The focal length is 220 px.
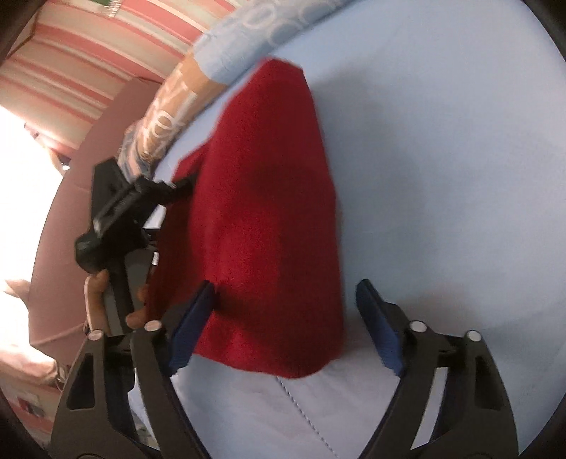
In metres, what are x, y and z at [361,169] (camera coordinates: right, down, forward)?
(0.057, -0.040, 0.147)

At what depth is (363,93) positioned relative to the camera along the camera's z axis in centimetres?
17.0

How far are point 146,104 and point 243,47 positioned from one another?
48.94 inches

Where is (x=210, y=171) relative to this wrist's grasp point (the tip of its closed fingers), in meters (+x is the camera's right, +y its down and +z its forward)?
(-0.053, -0.075, 0.018)

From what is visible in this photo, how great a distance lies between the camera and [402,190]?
0.121 metres

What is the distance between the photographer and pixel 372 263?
12.0 centimetres

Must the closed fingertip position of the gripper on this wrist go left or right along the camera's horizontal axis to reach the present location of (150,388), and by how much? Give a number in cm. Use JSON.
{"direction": "left", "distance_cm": 3.9}

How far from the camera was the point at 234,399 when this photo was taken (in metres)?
0.148

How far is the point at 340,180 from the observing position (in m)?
0.157

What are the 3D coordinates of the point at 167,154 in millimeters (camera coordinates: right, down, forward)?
(-479, -297, 782)

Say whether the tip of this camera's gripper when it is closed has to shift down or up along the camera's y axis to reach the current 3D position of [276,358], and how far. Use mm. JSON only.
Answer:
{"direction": "down", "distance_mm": 27}

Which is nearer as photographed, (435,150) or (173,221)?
(435,150)

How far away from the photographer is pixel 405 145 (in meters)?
0.127

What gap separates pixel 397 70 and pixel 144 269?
0.323 m

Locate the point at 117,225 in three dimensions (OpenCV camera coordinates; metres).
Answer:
(-0.144, 0.000, 0.149)

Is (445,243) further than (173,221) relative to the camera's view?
No

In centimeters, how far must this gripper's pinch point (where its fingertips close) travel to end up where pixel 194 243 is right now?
8.0

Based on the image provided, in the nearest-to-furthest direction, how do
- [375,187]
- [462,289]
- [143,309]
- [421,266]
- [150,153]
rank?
1. [462,289]
2. [421,266]
3. [375,187]
4. [143,309]
5. [150,153]

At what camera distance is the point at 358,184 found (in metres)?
0.145

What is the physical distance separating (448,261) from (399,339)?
56 millimetres

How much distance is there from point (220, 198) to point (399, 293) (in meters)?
0.118

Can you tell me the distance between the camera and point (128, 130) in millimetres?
991

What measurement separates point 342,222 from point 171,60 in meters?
1.803

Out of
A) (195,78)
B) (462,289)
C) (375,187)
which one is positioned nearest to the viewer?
(462,289)

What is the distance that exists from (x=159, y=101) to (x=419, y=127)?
83.6 cm

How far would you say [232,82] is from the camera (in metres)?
0.510
